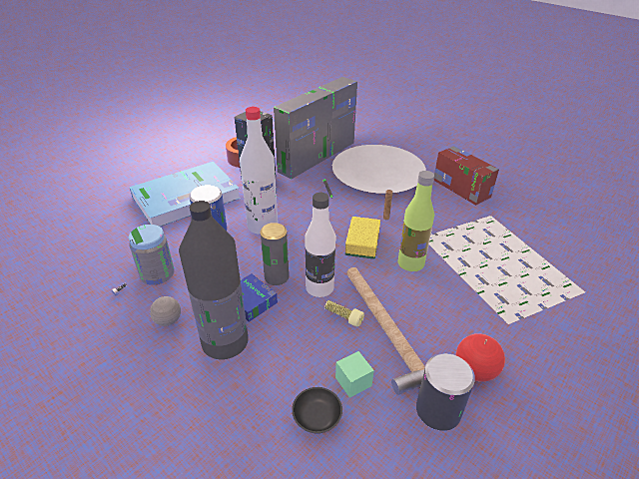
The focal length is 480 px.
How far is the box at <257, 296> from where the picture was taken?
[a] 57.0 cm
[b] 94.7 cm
b
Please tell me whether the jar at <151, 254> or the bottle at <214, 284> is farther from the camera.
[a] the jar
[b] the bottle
a
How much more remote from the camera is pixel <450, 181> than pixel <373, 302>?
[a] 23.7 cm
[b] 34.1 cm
b
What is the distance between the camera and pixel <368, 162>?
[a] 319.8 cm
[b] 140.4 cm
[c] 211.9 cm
b
